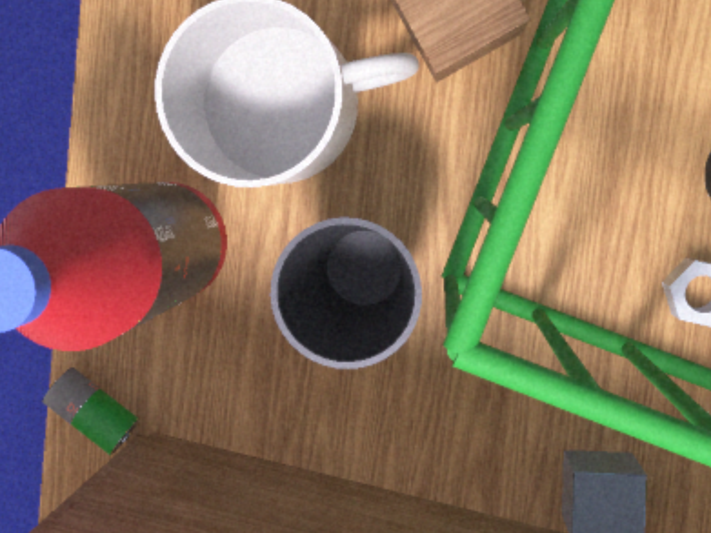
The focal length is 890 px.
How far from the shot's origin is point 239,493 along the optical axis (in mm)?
468

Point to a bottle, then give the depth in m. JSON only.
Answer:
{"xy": [93, 262], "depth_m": 0.348}

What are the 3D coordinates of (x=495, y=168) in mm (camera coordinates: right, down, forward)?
(75, -53, 482)

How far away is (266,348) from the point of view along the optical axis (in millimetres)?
518

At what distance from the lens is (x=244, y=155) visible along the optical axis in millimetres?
502

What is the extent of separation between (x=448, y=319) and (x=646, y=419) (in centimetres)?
8.7

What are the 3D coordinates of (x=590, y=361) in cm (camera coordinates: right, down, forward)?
(13.0, 5.2, 50.2)

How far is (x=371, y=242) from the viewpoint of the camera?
1.644 feet

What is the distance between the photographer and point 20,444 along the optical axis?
1290 millimetres

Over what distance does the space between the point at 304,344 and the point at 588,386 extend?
14.8 cm

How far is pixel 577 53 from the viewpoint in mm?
287

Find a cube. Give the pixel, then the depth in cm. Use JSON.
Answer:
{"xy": [604, 497], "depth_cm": 47.2}

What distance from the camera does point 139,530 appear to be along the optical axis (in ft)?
1.329

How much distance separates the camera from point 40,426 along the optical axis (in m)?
1.284

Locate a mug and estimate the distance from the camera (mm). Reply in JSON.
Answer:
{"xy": [262, 91], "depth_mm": 497}
